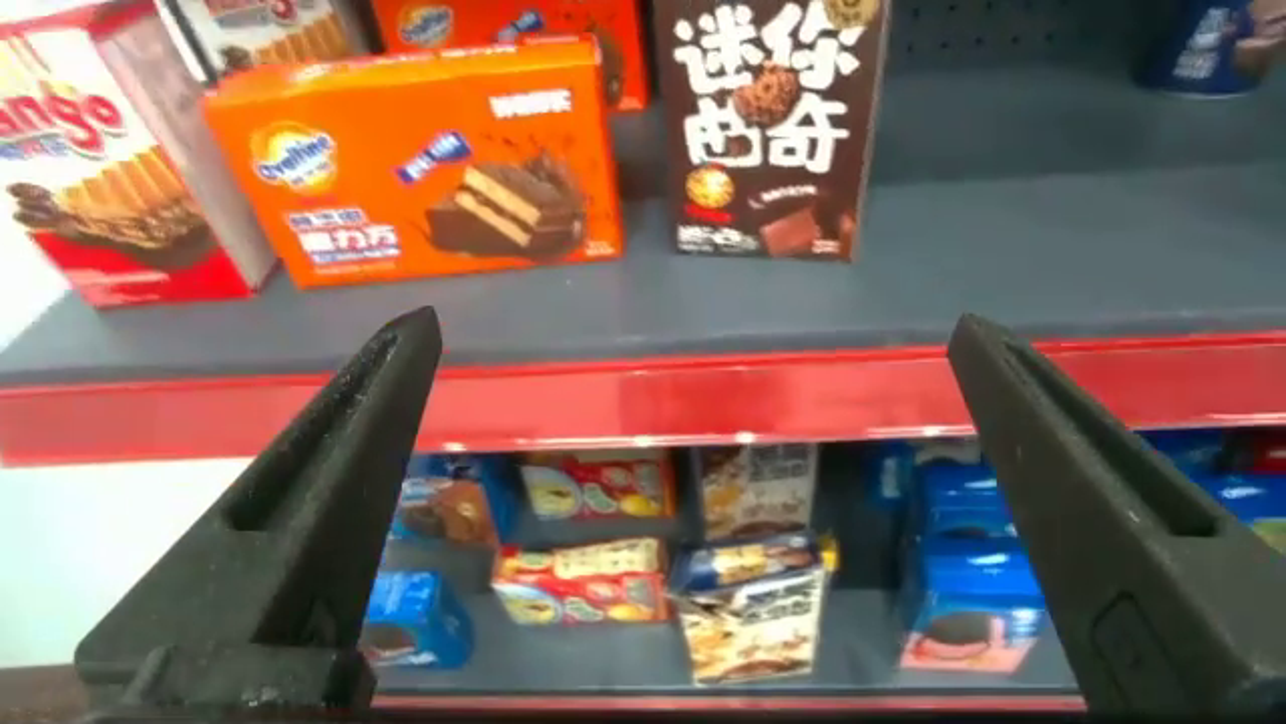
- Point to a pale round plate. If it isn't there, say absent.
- absent
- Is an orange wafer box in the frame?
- yes
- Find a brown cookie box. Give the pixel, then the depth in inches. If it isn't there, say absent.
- [774, 123], 11.1 in
